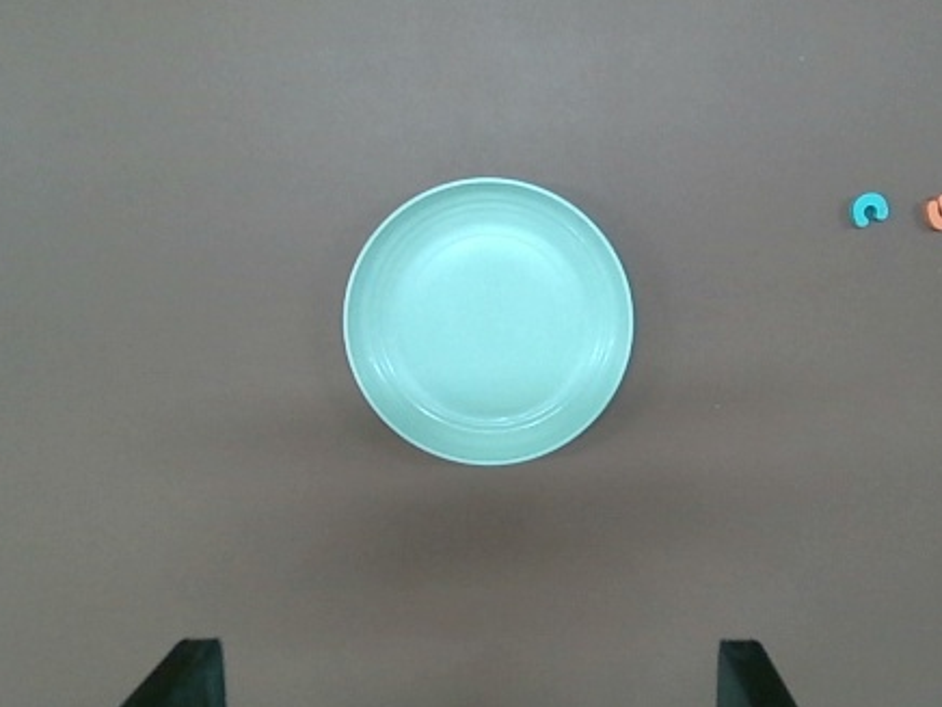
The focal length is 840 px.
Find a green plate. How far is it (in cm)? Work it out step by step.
Location: (487, 292)
Opposite edges: (344, 321), (631, 321)
Span in the image = 631 - 344 = 287 px
True span ≈ 19.6 cm
Distance = focal length * true span / span in the image = 840 * 19.6 / 287 = 57.4 cm
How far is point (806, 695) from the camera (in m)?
0.64
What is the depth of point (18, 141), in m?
0.57
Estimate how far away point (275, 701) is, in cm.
63.6
